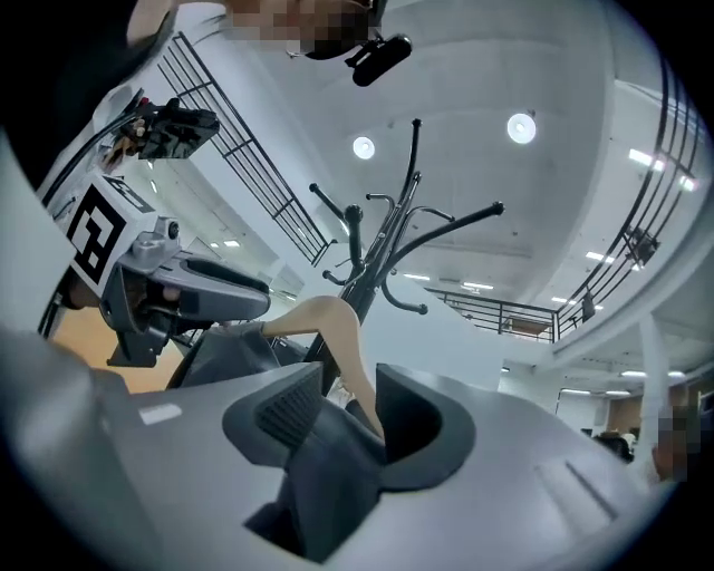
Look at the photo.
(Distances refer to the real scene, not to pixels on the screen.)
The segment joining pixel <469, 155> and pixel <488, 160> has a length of 45 centimeters.
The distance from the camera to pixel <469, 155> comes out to 289 centimeters.
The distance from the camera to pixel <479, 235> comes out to 421 centimeters.
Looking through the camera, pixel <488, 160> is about 272 centimeters away.
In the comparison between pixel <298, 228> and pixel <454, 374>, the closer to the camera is pixel <454, 374>.
